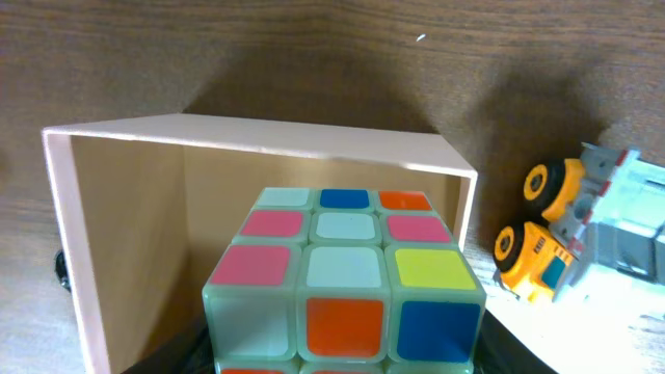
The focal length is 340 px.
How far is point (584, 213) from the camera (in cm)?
16.5
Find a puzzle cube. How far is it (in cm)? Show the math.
Location: (343, 308)
Opposite edges: (297, 302), (389, 304)
Span in the image = sqrt((389 - 297)^2 + (304 - 302)^2) = 92 px
Real span ≈ 1.8 cm
Distance from the camera = focal length * real span / span in the image = 340 * 1.8 / 92 = 6.7 cm
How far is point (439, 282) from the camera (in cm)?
6.9
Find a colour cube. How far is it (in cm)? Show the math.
Location: (440, 296)
Opposite edges: (392, 303), (484, 303)
Span in the image = 484 - 392 = 92 px
Real span ≈ 1.8 cm
Distance from the camera = focal length * real span / span in the image = 340 * 1.8 / 92 = 6.7 cm
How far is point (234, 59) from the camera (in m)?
0.230
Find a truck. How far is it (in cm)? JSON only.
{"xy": [583, 256], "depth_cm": 15.5}
